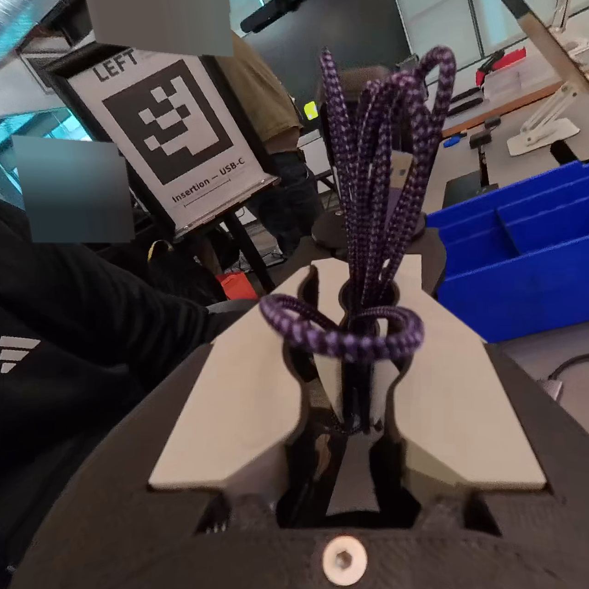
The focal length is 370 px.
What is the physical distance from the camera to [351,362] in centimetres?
14.7

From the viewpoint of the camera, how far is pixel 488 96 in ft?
5.347

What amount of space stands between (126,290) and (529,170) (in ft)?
2.870

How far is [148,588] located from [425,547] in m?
0.036

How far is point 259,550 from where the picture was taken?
0.050m

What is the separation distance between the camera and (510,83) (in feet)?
5.090

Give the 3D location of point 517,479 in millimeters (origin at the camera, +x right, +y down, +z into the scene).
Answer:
(39, 32, 57)

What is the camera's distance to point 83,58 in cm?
65.1

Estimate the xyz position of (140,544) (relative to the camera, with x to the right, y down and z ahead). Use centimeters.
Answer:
(-2.2, 3.7, 5.7)

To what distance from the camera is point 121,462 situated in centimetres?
7.0

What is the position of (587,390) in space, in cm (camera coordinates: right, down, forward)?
(25.1, 8.3, 27.7)

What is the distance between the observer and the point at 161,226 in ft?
2.477

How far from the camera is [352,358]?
0.259ft

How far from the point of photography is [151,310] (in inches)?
17.41
